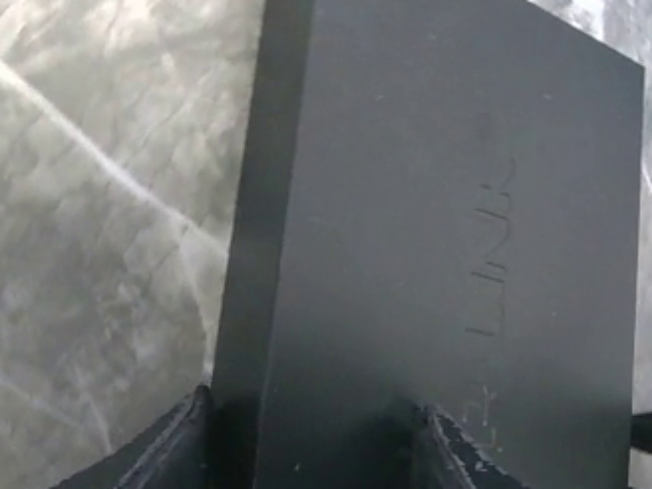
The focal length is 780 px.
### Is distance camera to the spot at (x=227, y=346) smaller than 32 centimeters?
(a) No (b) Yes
(b) Yes

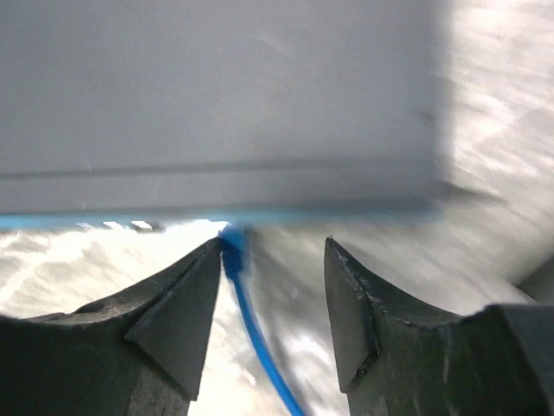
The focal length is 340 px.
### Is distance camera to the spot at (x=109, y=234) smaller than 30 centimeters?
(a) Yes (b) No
(a) Yes

